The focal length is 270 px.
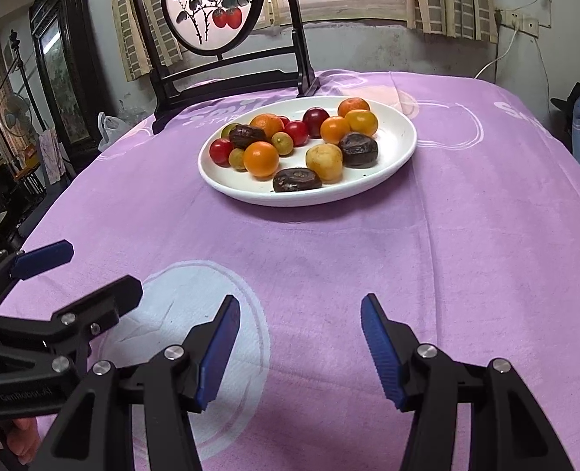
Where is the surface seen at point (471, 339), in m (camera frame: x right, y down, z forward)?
(0.113, 0.066, 0.129)

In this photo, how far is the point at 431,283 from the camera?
16.6 centimetres

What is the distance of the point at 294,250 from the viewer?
21.5cm

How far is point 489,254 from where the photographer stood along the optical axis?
0.164 metres

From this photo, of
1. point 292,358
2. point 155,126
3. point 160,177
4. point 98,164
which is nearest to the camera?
point 292,358

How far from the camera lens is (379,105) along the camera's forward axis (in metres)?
0.321

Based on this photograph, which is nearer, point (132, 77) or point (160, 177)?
point (160, 177)

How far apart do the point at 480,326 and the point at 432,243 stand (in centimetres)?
7.7

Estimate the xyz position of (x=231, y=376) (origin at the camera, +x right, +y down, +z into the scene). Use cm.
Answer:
(-3.8, 9.1, 15.2)

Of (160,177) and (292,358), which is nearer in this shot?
(292,358)

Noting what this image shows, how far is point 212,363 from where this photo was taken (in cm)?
7.8

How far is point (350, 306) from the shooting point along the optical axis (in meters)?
0.171

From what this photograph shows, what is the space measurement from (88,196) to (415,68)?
113.5 cm

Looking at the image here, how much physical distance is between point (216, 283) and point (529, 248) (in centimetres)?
26.3

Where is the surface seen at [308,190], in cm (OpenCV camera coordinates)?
(1.5, -3.5, 20.5)

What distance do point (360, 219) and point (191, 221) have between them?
0.168m

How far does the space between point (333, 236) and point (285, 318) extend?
0.263 ft

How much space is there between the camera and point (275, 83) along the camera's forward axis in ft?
1.510

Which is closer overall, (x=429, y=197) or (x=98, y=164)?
(x=429, y=197)

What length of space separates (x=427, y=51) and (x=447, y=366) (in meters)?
1.126

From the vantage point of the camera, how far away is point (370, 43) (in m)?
0.808

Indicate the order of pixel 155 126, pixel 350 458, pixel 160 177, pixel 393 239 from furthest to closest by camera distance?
pixel 155 126 > pixel 160 177 > pixel 393 239 > pixel 350 458

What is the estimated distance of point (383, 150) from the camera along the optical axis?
0.282 m
